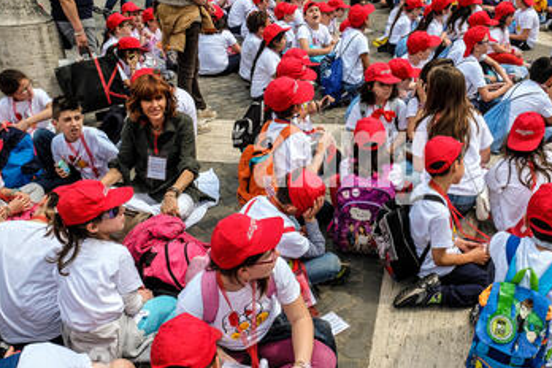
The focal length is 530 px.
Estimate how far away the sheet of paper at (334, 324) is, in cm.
367.6
